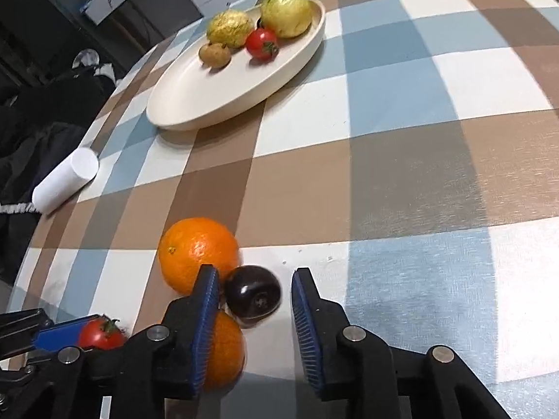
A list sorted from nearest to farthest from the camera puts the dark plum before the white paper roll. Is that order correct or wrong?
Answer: correct
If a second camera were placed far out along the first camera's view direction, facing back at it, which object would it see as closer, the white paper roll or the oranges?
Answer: the white paper roll
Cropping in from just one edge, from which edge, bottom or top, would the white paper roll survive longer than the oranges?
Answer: bottom
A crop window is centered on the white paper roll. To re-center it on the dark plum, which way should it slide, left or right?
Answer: right
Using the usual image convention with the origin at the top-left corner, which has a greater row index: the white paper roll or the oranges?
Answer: the oranges
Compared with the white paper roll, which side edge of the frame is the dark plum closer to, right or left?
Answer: right
